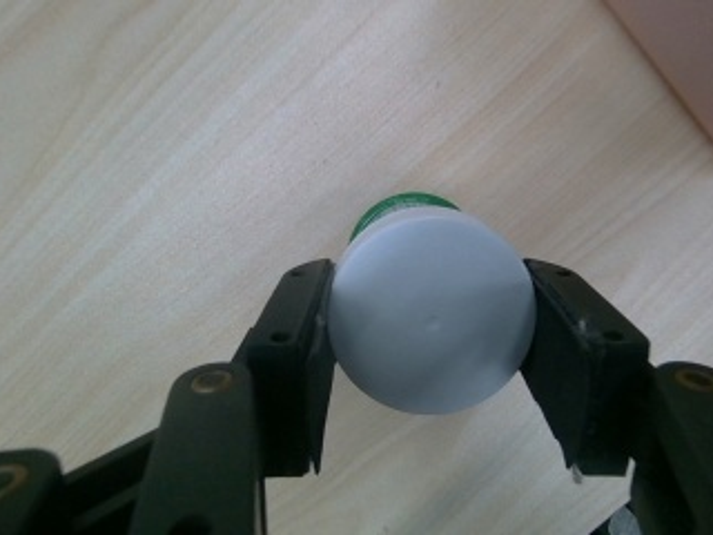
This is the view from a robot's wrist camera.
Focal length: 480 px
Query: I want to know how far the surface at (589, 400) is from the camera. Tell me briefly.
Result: About 2.8 inches.
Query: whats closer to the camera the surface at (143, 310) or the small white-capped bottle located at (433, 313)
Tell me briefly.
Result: It looks like the small white-capped bottle located at (433, 313) is nearer.
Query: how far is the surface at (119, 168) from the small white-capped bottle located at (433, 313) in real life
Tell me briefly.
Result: About 4.9 inches, straight-line.
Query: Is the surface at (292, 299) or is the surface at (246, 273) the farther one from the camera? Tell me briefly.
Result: The surface at (246, 273).
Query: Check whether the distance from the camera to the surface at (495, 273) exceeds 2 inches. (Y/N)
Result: Y.
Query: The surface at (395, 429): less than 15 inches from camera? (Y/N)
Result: Y.
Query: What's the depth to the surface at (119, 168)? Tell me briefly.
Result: Roughly 6.3 inches from the viewpoint.
